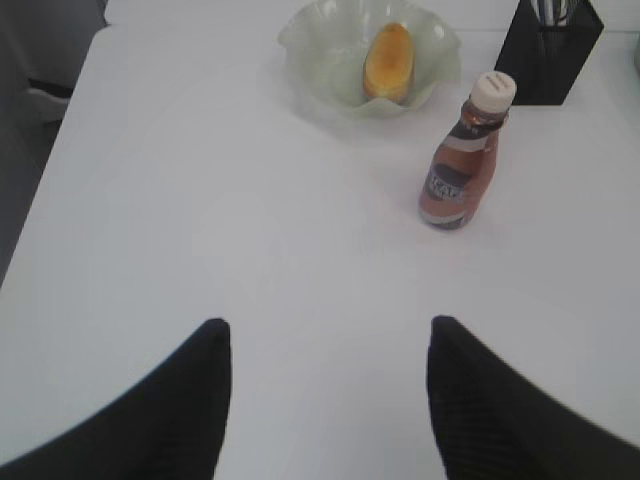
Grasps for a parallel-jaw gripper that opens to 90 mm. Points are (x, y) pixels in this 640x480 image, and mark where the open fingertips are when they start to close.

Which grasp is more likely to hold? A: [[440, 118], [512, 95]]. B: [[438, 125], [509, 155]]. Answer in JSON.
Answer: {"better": "A", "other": "misses"}

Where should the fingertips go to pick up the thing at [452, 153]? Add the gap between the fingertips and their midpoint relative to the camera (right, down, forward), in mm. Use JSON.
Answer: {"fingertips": [[446, 109], [517, 132]], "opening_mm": 58, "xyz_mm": [128, -82, 394]}

